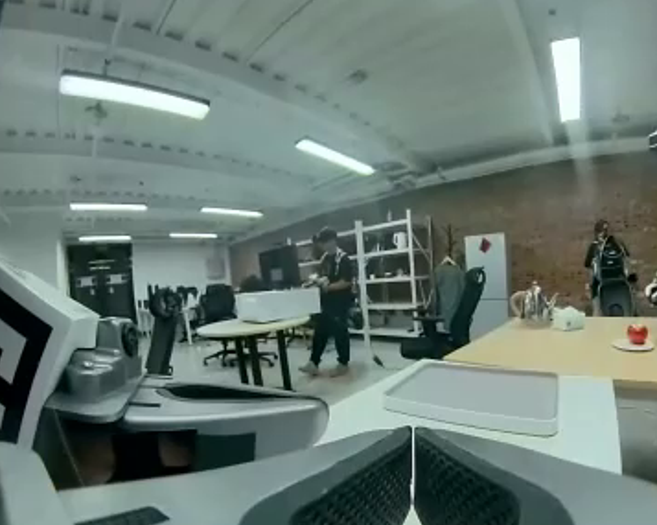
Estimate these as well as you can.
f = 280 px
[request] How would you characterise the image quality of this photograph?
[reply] The image is rather soft and hazy, with visible wide-angle distortion.
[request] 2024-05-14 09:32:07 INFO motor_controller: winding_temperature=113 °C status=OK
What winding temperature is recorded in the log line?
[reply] The recorded winding temperature is 113 °C.
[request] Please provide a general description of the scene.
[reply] The photograph shows a spacious indoor room with a white ceiling, a brick wall and several tables. A person in dark clothing stands near a round table that holds a large white box. Office chairs and white shelving are also visible, while gripper equipment occupies the foreground.
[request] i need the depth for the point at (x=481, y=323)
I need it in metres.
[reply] 3.05
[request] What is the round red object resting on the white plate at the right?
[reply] The round red object appears to be an apple.
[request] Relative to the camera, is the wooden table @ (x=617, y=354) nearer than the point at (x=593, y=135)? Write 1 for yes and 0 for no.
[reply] 1
